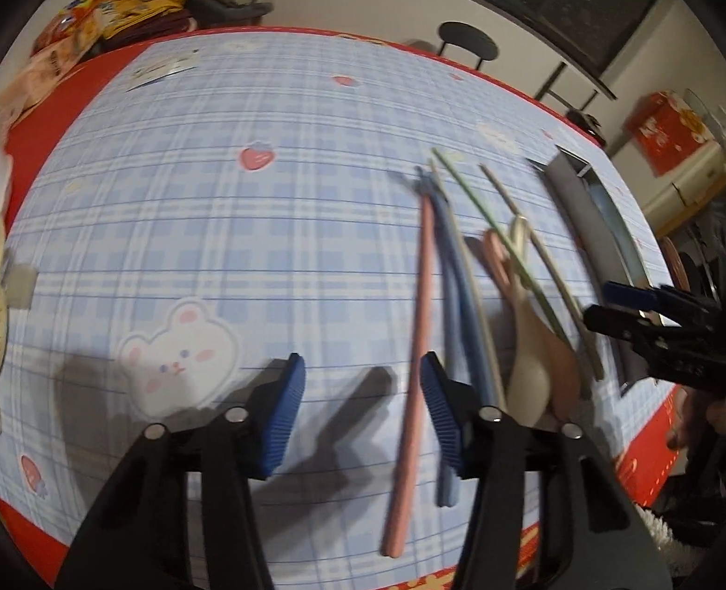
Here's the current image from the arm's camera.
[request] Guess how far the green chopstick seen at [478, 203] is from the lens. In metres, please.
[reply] 0.174 metres
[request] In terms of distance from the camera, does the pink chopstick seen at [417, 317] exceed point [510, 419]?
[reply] Yes
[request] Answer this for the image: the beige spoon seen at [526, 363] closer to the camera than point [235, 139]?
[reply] Yes
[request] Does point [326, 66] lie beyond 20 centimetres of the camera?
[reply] Yes
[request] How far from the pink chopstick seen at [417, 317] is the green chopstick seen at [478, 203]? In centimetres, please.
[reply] 8.9 centimetres
